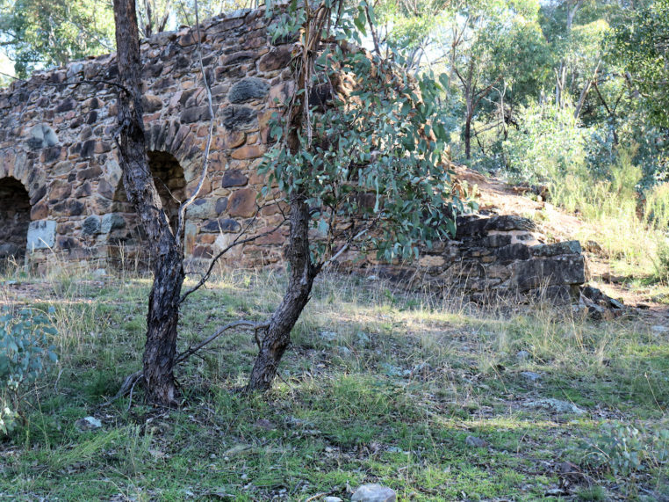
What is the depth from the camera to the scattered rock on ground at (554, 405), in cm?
402.3
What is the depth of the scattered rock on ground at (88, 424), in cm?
361.5
